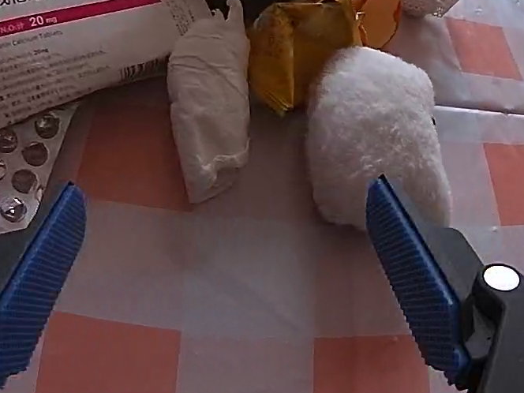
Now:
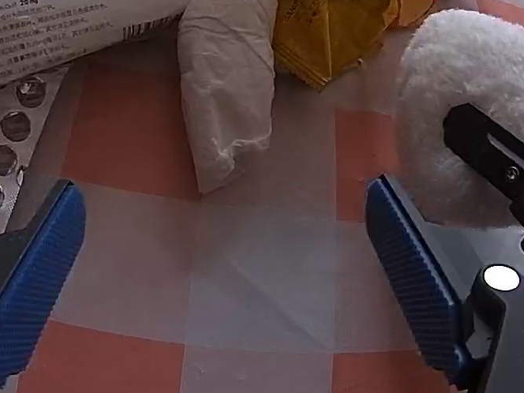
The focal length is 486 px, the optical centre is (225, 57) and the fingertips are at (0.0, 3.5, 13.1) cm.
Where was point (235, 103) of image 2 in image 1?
[215, 126]
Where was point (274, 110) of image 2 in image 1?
[251, 131]
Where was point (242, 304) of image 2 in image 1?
[231, 296]
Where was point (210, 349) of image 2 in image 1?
[203, 336]
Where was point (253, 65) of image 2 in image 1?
[229, 94]
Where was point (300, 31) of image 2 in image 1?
[270, 65]
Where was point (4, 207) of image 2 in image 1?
[26, 218]
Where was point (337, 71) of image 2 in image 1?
[300, 99]
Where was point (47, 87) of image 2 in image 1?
[60, 121]
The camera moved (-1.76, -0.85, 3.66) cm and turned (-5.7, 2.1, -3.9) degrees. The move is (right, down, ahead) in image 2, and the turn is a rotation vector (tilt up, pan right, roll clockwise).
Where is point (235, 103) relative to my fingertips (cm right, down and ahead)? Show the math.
Match in image 1: (215, 126)
Lens distortion: small
Without the rotation = (215, 126) rotated by (5.7, -2.1, 3.9) degrees = (194, 76)
Parallax in x = 194 - 235 = -41 px
Pixels from centre = 194 - 225 = -31 px
Depth = (focal length * move right - pixels from centre * move ahead) / parallax = (486 * (-1.76) - (-31) * 3.66) / (-41) = (-855.36 - (-113.46)) / (-41) = -741.9 / (-41) = 18.1 cm
Right of the camera = (x - centre x) * depth / focal length = (235 - 225) * 18.1 / 486 = 0.4 cm
Down from the camera = (y - centre y) * depth / focal length = (103 - 57) * 18.1 / 486 = 1.7 cm
From the fingertips = (right, down, depth) - fingertips = (0.4, 1.7, 18.1) - (0.0, 3.5, 13.1) = (0.4, -1.8, 5.0) cm
Between the fingers? no
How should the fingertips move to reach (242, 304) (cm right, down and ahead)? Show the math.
Match in image 1: (231, 296)
Lens distortion: large, but it mostly cancels out here
Without the rotation = (231, 296) rotated by (5.7, -2.1, 3.9) degrees = (199, 238)
Parallax in y = 238 - 304 = -66 px
Pixels from centre = 238 - 57 = 181 px
Depth = (focal length * move down - pixels from centre * move ahead) / parallax = (486 * (-0.85) - 181 * 3.66) / (-66) = (-413.1 - 662.46) / (-66) = -1075.56 / (-66) = 16.3 cm
Right of the camera: about 0.6 cm
Down from the camera: about 9.1 cm
From the fingertips = (right, down, depth) - fingertips = (0.6, 9.1, 16.3) - (0.0, 3.5, 13.1) = (0.6, 5.6, 3.2) cm
Between the fingers? no
